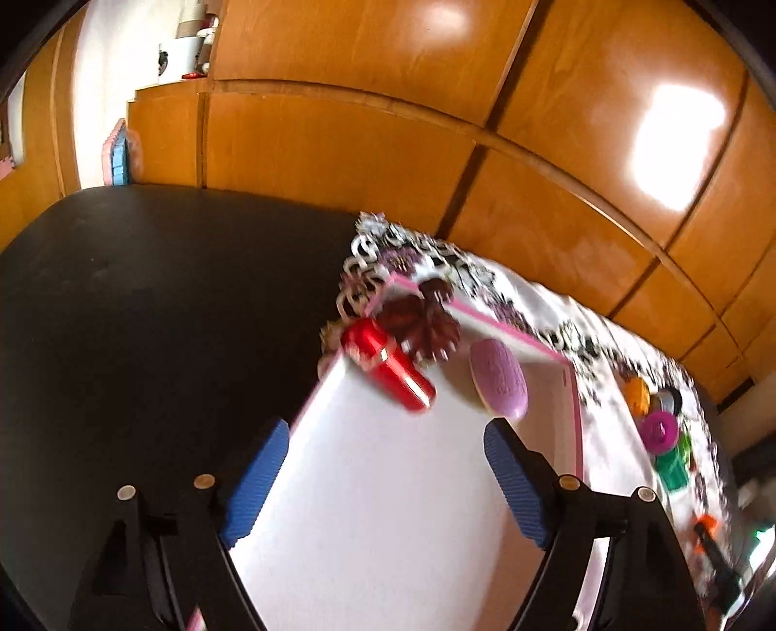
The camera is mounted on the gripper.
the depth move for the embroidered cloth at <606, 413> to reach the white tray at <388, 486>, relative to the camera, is closer
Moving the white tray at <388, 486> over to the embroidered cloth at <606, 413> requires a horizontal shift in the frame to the right.
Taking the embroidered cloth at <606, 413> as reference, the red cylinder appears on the left side in the photo.
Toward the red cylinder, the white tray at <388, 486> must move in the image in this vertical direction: up.
